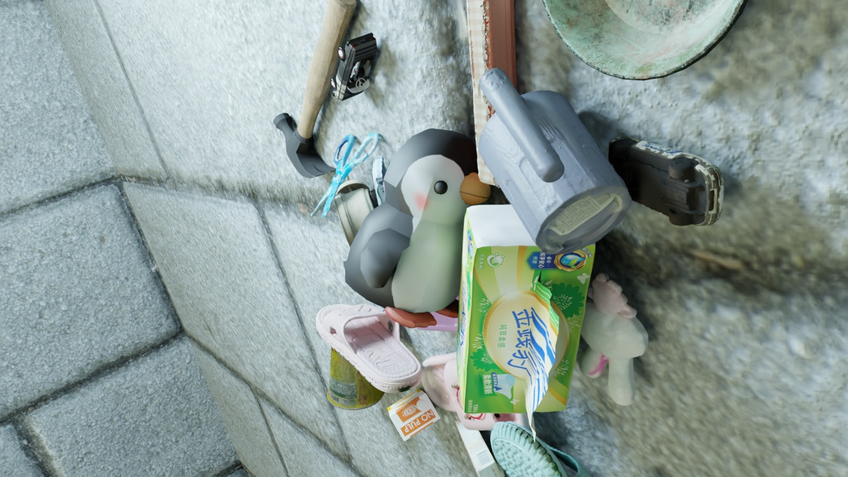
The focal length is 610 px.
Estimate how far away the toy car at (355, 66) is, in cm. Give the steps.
Edge pixels: (363, 35), (348, 98)
Physical span: about 7.5 cm
Span in the image = sqrt((363 - 348)^2 + (98 - 35)^2) = 65 px
Depth = focal length * physical span / span in the image = 610 * 7.5 / 65 = 70.4 cm
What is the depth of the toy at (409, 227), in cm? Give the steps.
Edge pixels: (448, 130), (392, 310)
Physical span: about 19.3 cm
Span in the image = sqrt((448 - 392)^2 + (310 - 130)^2) = 189 px
Depth = focal length * physical span / span in the image = 610 * 19.3 / 189 = 62.3 cm
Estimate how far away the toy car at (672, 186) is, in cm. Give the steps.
Edge pixels: (608, 157), (724, 191)
Physical span: about 8.9 cm
Span in the image = sqrt((724 - 608)^2 + (191 - 157)^2) = 121 px
Depth = focal length * physical span / span in the image = 610 * 8.9 / 121 = 44.9 cm
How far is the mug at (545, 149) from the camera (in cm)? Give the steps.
Edge pixels: (483, 74), (599, 240)
Physical span: about 15.4 cm
Span in the image = sqrt((599 - 483)^2 + (240 - 74)^2) = 203 px
Depth = focal length * physical span / span in the image = 610 * 15.4 / 203 = 46.3 cm
